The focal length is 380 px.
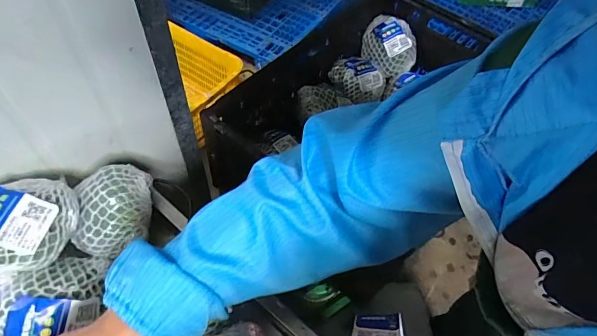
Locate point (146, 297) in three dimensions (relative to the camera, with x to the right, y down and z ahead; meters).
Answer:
(-0.127, 0.108, 0.317)

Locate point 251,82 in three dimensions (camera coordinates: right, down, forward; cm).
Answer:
(-9.1, -16.4, 73.8)

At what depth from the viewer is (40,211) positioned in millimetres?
436

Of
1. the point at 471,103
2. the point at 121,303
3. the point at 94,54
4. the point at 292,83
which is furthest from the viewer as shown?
the point at 292,83

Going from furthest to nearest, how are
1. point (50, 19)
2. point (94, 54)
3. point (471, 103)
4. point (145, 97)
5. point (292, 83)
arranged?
point (292, 83)
point (145, 97)
point (94, 54)
point (50, 19)
point (471, 103)

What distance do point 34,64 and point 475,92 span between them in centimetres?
48.4

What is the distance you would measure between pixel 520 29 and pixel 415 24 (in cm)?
81.7

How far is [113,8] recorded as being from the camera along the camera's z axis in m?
0.484

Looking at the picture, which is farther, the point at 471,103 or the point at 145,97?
the point at 145,97

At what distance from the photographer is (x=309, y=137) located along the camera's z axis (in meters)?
0.350

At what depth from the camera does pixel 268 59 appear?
7.547ft

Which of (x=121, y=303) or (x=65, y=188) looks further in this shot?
(x=65, y=188)

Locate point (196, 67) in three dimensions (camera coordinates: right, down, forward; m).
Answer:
(-0.545, -0.536, 2.037)

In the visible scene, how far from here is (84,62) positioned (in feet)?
1.657

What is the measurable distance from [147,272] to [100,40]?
1.102 feet

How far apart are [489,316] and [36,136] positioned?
0.564 metres

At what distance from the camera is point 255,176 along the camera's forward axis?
1.179 ft

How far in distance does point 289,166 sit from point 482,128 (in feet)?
0.563

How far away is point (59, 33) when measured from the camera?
1.505ft

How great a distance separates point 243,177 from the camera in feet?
2.552

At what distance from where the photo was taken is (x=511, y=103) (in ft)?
0.734

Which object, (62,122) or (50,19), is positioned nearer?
(50,19)
